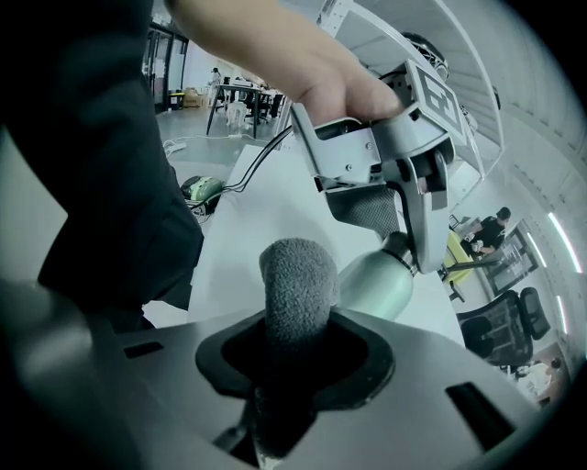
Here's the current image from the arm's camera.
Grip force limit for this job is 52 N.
Is pixel (227, 257) or is the point near (299, 286) the farther one from the camera?
pixel (227, 257)

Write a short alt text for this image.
Fisheye view of a hand using a gripper device on a pale green bottle-like object at a white table.

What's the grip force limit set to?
52 N

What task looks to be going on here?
Someone seems to be gripping or handling the top of a pale green bottle-like object with a hand-held gripper.

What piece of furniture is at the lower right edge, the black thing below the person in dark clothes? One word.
Chair

